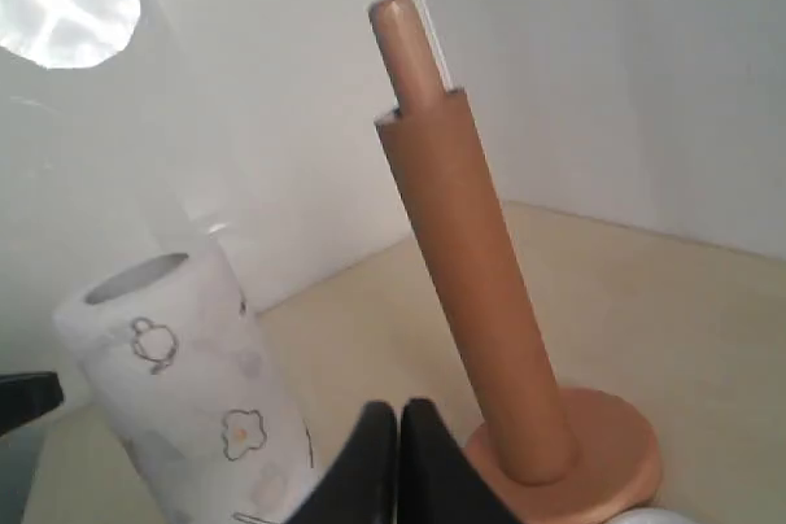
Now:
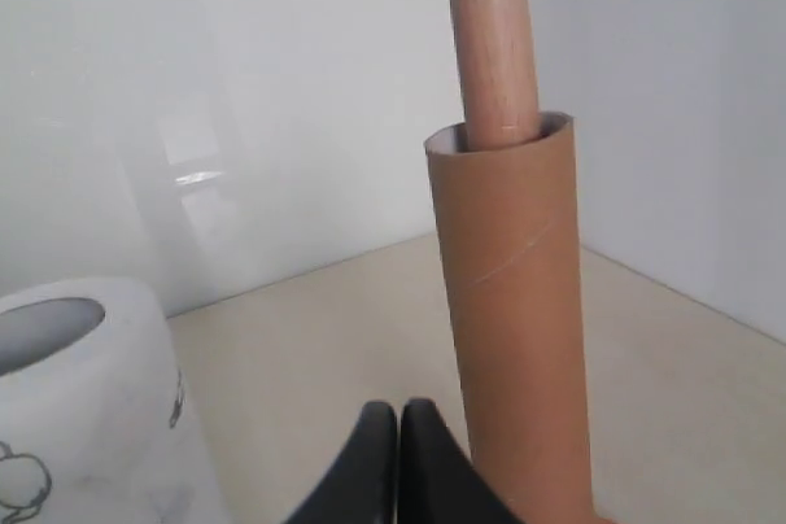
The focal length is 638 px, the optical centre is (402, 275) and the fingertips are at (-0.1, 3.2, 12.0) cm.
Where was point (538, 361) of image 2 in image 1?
[475, 249]
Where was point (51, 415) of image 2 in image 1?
[170, 303]
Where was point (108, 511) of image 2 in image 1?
[212, 363]
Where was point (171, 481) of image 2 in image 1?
[247, 349]
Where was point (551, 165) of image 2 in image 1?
[455, 116]
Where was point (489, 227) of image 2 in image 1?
[424, 165]
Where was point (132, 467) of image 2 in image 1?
[222, 337]
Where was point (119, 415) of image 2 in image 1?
[209, 305]
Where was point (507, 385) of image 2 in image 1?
[459, 269]
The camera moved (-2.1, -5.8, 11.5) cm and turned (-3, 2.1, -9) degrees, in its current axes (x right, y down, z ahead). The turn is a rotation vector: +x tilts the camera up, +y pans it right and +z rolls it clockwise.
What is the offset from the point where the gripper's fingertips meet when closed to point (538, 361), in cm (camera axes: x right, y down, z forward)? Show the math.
Same point in image 1: (475, 249)
Lens distortion: small
Without the rotation = (475, 249) rotated by (3, -2.1, 9) degrees = (457, 226)
Shift in y = 226 - 361 = -135 px
Pixels from centre = 226 - 275 = -49 px
Depth = (focal length * move down - pixels from centre * move ahead) / shift = (638 * (-5.8) - (-49) * 11.5) / (-135) = (-3700.4 - (-563.5)) / (-135) = -3136.9 / (-135) = 23.2 cm
Right of the camera = (x - centre x) * depth / focal length = (538 - 402) * 23.2 / 638 = 4.9 cm
Down from the camera = (y - centre y) * depth / focal length = (361 - 275) * 23.2 / 638 = 3.1 cm
Offset = (right, down, depth) - fingertips = (4.9, 3.1, 23.2) - (-0.1, 3.2, 12.0) = (5.0, -0.1, 11.2) cm
If I closed now, would that point be between the fingertips? no
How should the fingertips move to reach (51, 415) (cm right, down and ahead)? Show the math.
Same point in image 1: (170, 303)
Lens distortion: small
Without the rotation = (170, 303) rotated by (3, -2.1, 9) degrees = (144, 231)
Shift in y = 231 - 415 = -184 px
Pixels from centre = 231 - 275 = -44 px
Depth = (focal length * move down - pixels from centre * move ahead) / shift = (638 * (-5.8) - (-44) * 11.5) / (-184) = (-3700.4 - (-506)) / (-184) = -3194.4 / (-184) = 17.4 cm
Right of the camera = (x - centre x) * depth / focal length = (51 - 402) * 17.4 / 638 = -9.6 cm
Down from the camera = (y - centre y) * depth / focal length = (415 - 275) * 17.4 / 638 = 3.8 cm
Offset = (right, down, depth) - fingertips = (-9.6, 3.8, 17.4) - (-0.1, 3.2, 12.0) = (-9.5, 0.6, 5.4) cm
If I closed now, would that point be between the fingertips? no
